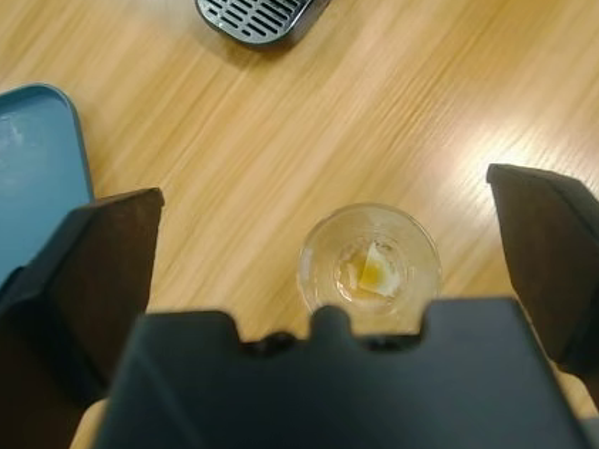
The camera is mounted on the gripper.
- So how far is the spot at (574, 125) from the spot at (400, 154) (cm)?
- 11.7 cm
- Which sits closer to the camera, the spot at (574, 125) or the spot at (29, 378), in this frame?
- the spot at (29, 378)
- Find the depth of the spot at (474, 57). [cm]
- 29.1 cm
